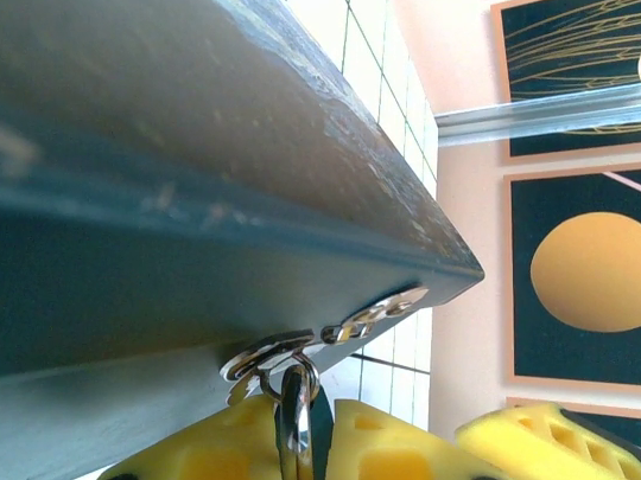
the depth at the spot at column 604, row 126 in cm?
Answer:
74.1 centimetres
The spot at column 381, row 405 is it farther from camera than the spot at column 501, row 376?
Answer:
No
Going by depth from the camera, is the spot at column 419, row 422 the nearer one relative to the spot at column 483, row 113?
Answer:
Yes
